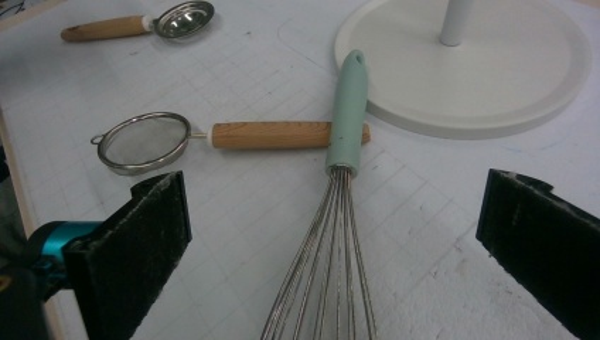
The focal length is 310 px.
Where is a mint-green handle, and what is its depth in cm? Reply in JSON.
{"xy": [344, 138], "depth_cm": 19.7}
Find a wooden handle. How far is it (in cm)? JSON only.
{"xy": [126, 26], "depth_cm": 36.2}
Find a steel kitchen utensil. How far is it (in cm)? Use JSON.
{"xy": [188, 17], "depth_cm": 36.2}
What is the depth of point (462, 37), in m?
0.265
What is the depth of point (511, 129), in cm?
21.9
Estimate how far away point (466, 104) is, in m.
0.232
